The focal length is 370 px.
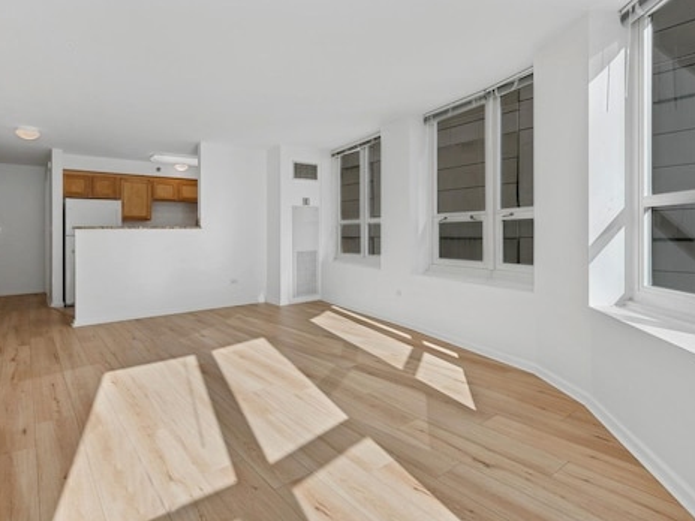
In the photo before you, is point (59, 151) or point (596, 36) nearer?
point (596, 36)

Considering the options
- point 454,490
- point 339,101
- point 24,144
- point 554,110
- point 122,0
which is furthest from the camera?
point 24,144

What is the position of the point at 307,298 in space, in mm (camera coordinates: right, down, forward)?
(-674, 614, 6291)

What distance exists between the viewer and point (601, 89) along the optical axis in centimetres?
242

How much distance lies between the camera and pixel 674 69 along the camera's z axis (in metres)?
2.13

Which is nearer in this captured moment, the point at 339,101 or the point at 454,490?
the point at 454,490

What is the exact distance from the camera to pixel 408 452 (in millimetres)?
2047

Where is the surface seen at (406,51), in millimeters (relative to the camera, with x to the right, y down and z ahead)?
(456, -1635, 2838)

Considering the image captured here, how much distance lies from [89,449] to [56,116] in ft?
13.3

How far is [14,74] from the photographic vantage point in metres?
3.08

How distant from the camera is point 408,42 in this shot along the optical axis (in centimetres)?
269

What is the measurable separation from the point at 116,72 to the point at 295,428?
3211 mm

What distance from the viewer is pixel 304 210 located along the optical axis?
6235 mm

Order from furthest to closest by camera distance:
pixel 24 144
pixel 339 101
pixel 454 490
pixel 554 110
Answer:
pixel 24 144, pixel 339 101, pixel 554 110, pixel 454 490

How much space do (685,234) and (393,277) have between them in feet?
9.80

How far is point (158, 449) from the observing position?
6.77ft

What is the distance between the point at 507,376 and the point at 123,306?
15.9 feet

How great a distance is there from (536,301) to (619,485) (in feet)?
4.68

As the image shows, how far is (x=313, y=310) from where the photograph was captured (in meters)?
5.59

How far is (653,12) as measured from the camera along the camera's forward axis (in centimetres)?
226

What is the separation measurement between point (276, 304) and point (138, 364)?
2.82 meters

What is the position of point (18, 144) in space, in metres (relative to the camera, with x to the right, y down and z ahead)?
(-4.96, -1.77, 5.47)

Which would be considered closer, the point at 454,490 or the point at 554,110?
the point at 454,490
